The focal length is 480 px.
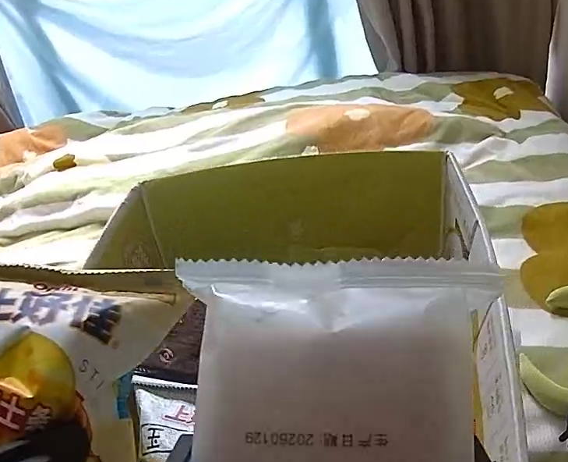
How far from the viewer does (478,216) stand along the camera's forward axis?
25.7 cm

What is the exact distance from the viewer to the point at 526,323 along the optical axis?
0.528 meters

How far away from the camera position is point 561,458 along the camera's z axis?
0.399 metres

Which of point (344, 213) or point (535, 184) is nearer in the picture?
point (344, 213)

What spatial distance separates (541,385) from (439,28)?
1074 millimetres

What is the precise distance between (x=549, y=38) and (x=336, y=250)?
3.710 feet

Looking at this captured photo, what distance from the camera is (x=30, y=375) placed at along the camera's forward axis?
130 millimetres

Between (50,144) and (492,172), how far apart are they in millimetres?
1142

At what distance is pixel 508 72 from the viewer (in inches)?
48.28

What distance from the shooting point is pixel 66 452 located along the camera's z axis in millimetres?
126

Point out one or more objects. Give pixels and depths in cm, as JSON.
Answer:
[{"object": "chip bag", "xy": [43, 353], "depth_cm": 13.6}, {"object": "frosted white packet", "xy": [332, 461], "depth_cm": 8.1}, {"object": "flowered quilt", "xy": [324, 126], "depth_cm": 92.9}, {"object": "box", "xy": [292, 204], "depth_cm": 36.5}]

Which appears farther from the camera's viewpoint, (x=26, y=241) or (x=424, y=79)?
(x=424, y=79)

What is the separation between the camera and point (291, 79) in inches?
57.85

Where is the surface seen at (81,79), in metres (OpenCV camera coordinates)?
(-0.690, -0.539, 1.481)

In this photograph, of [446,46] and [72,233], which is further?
[446,46]

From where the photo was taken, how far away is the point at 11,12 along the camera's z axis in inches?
51.46

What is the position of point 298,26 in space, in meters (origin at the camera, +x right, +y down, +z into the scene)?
(0.033, -0.633, 1.374)

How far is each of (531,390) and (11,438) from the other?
0.500 meters
